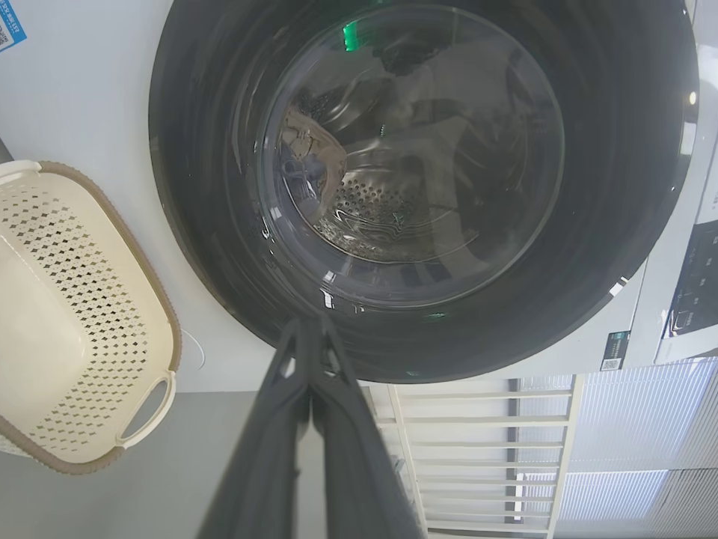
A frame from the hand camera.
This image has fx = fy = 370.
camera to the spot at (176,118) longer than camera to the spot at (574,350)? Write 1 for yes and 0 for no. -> 0
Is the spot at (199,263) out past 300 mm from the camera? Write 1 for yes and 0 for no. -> 1
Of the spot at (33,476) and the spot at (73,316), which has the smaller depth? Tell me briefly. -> That's the spot at (33,476).
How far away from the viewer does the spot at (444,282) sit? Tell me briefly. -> Approximately 423 mm.
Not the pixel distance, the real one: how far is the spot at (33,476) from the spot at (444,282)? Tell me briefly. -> Roughly 520 mm.
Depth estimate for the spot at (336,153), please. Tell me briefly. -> Approximately 393 mm.
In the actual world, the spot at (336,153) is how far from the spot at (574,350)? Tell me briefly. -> Estimated: 368 mm.
